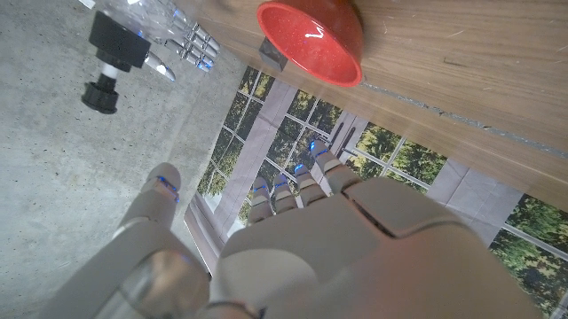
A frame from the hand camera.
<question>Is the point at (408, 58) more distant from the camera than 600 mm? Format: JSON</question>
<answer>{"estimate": false}</answer>
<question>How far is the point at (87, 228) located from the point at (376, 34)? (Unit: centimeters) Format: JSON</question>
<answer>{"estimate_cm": 126.5}</answer>
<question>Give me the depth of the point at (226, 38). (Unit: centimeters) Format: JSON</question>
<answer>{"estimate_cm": 76.0}</answer>
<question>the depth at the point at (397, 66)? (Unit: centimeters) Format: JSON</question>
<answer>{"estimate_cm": 29.3}</answer>
